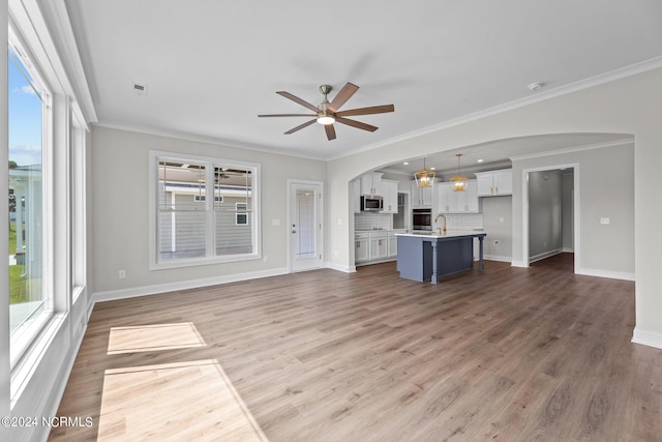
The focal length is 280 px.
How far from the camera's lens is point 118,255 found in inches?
172

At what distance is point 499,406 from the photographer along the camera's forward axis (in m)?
1.87

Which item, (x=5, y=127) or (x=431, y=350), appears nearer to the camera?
(x=5, y=127)

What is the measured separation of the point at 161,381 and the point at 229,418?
2.58 ft

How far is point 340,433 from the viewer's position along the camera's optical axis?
164cm

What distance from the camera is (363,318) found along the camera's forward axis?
351 cm

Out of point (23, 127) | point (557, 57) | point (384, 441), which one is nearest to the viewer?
point (384, 441)

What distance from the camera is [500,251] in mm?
7812

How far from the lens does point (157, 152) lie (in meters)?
4.71

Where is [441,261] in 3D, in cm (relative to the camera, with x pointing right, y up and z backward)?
(223, -81, -566)

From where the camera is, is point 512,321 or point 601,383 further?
point 512,321

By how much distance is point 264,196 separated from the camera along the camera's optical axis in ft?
19.3

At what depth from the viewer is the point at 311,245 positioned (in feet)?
22.1

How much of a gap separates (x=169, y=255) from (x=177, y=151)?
71.3 inches

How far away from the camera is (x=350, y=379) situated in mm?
2191

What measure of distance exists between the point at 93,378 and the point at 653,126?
5.38 meters

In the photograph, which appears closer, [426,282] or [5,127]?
[5,127]

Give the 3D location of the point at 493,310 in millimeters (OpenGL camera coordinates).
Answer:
(2186, -1194, -3760)

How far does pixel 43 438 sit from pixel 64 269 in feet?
4.68

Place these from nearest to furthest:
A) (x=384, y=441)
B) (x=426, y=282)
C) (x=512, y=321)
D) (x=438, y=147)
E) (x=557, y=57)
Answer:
1. (x=384, y=441)
2. (x=557, y=57)
3. (x=512, y=321)
4. (x=438, y=147)
5. (x=426, y=282)

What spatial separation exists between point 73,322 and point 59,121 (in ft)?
6.16

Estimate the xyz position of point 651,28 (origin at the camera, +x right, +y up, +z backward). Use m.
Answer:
(2.52, 1.52, -2.21)

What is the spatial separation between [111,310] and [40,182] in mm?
2266
